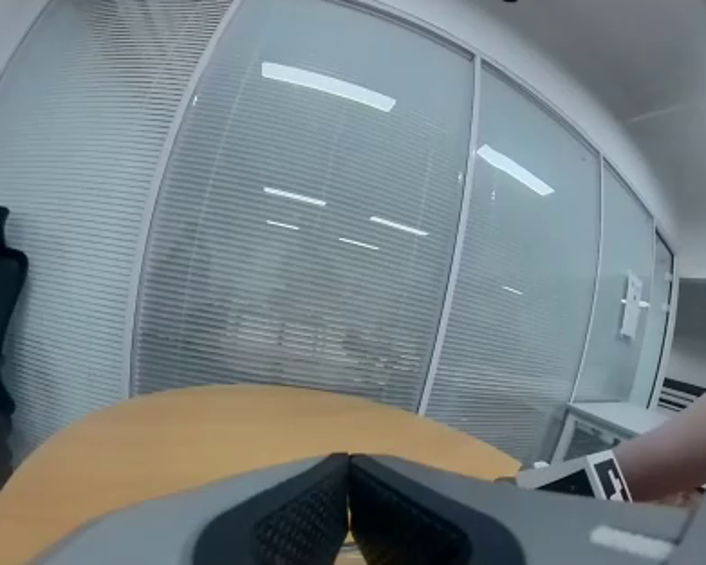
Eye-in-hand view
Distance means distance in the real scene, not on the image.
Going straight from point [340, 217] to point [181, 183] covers 0.554 m.
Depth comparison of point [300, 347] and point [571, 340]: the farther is point [571, 340].
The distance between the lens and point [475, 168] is 1.106 m.
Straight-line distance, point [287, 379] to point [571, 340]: 1.527 m.
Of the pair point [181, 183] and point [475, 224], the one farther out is point [475, 224].
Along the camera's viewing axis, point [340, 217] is 0.949 m out.
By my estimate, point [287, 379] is 0.882 m from the camera.
